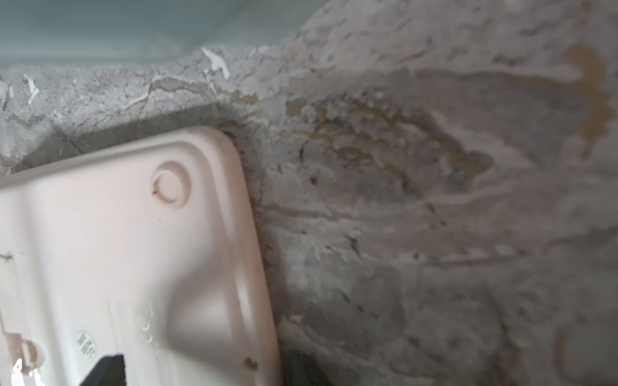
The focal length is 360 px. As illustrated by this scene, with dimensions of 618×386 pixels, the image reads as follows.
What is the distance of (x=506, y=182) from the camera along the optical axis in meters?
0.08

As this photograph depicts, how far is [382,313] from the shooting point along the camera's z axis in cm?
9.3

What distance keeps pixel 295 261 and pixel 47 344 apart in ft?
0.35

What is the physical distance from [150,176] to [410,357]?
7.6cm

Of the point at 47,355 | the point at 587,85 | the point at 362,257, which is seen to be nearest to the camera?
the point at 587,85

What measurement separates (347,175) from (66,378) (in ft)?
0.41

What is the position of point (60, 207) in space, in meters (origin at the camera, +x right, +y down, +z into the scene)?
(-0.085, 0.005, 0.106)

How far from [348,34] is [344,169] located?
28 millimetres

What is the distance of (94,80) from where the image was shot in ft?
0.38

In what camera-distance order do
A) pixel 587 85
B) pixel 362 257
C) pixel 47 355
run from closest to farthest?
pixel 587 85, pixel 362 257, pixel 47 355

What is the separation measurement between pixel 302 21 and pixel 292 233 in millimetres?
49

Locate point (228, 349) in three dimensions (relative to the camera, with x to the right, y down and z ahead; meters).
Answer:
(-0.022, 0.039, 0.096)

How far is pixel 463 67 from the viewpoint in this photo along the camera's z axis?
0.08 metres

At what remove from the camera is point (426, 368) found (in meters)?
0.09

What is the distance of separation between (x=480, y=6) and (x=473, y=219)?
3.7 cm

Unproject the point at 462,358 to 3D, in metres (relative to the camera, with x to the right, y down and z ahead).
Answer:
(0.030, 0.032, 0.088)

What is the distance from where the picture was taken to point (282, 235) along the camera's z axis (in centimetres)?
9.8

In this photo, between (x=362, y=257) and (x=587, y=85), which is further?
(x=362, y=257)

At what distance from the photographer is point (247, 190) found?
0.10 m

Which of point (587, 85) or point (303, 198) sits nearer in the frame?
point (587, 85)

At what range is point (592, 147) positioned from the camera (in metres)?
0.07

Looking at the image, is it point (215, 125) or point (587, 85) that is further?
point (215, 125)

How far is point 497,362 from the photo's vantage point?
0.09 meters
